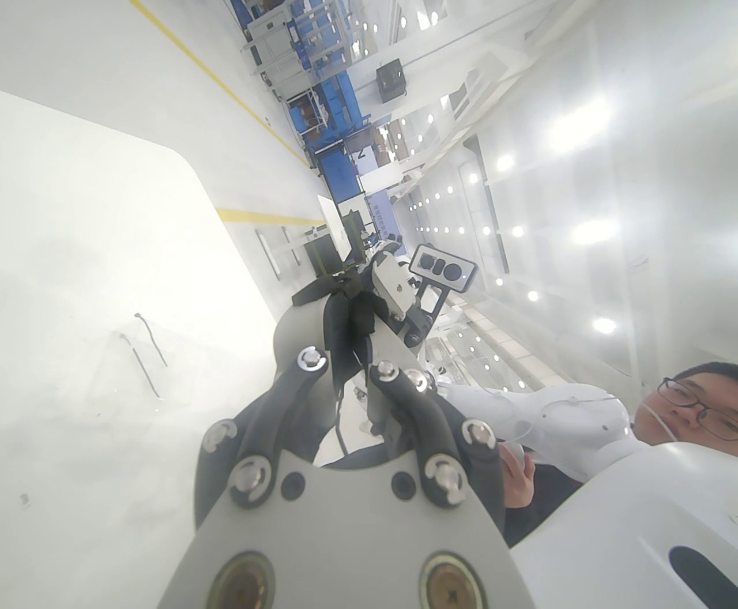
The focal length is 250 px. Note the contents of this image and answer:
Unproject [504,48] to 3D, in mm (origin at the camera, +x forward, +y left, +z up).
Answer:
(4088, -2383, 4040)

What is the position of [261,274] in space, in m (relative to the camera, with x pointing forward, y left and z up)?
(2.065, 0.752, 0.223)

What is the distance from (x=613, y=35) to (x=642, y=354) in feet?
13.240

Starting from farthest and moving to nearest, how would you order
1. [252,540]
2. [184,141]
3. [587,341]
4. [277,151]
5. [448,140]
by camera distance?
[448,140]
[587,341]
[277,151]
[184,141]
[252,540]

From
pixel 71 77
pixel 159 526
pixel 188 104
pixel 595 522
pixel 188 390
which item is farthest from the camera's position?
pixel 188 104

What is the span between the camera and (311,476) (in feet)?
0.206

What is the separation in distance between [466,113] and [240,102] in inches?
170.39

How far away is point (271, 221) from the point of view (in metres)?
2.630

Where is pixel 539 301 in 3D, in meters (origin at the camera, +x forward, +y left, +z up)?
(5.093, -3.654, 0.011)

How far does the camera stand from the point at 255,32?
4068mm

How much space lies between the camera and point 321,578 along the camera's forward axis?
0.159ft

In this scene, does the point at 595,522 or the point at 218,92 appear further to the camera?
the point at 218,92

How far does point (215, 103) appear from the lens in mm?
2386

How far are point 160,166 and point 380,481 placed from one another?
65.3 cm

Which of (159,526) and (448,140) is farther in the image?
(448,140)

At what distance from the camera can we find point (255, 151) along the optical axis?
2.889 meters

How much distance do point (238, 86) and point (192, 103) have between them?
162.2 centimetres

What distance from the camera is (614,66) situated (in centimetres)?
304.7

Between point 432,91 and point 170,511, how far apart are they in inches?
260.85

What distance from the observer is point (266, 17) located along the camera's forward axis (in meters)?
3.998

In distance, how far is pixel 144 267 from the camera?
0.391 m

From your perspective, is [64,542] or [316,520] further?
[64,542]

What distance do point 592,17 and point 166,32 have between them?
4.704 m
